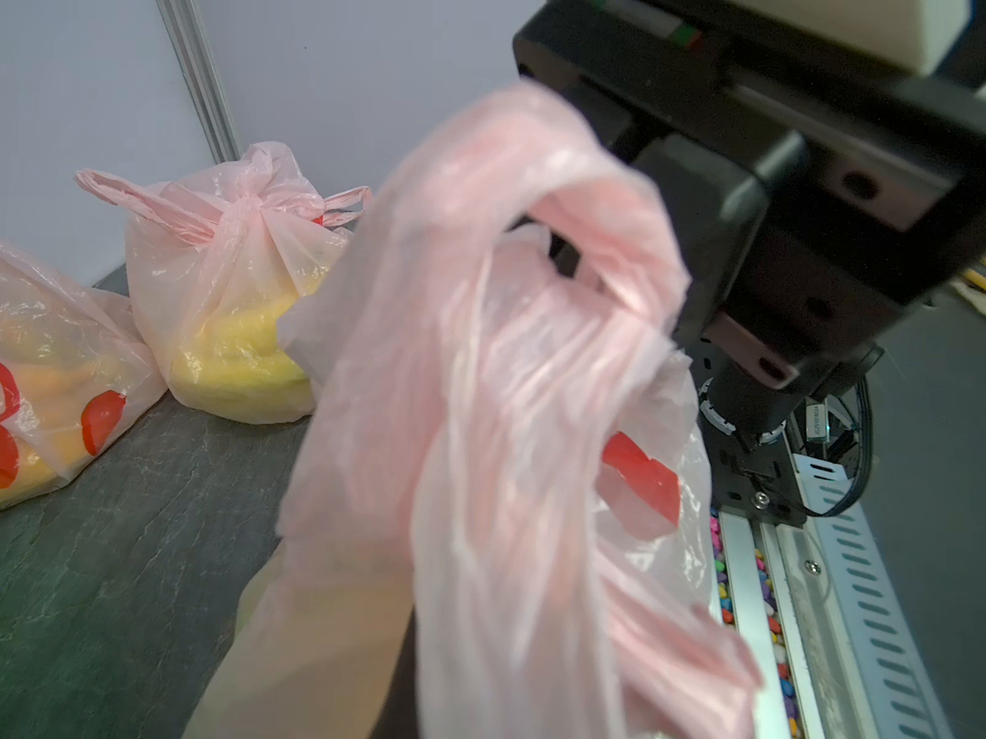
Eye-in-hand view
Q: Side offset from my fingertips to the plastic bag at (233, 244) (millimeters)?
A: 167 mm left
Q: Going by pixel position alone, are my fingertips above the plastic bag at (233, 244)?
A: no
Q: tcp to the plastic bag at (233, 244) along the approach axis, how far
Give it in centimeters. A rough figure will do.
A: approx. 28 cm
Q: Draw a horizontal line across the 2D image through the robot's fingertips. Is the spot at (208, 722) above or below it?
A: below
